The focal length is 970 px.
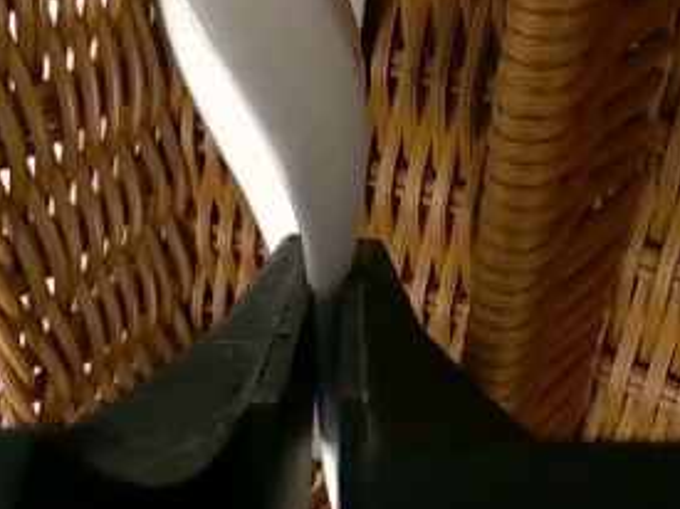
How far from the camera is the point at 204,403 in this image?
0.087 m

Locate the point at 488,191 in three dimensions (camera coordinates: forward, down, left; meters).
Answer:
(0.104, -0.007, -0.016)

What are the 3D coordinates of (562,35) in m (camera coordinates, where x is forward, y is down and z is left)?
(0.090, -0.021, -0.021)

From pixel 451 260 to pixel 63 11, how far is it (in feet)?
0.270

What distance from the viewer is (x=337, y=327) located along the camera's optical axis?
0.396 ft

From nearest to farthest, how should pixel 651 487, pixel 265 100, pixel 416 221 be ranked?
pixel 651 487, pixel 265 100, pixel 416 221

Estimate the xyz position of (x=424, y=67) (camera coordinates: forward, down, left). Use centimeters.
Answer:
(16.4, -3.2, -1.4)

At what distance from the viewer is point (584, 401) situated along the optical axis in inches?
6.95

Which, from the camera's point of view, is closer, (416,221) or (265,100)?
(265,100)

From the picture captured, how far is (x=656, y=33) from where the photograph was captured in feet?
0.406

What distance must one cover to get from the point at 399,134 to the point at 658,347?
0.191 feet

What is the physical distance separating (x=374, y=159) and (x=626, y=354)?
57mm

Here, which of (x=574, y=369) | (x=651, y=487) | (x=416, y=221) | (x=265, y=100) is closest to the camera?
(x=651, y=487)

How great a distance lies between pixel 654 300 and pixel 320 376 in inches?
2.73

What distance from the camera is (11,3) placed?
5.90 inches

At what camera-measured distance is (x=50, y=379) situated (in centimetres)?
19.2

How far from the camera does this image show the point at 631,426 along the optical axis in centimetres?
18.1

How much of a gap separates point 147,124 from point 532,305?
10.1 centimetres

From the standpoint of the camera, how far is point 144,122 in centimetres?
18.8

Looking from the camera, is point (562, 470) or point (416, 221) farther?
point (416, 221)

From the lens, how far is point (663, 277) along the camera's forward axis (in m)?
0.159

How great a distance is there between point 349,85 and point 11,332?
93mm
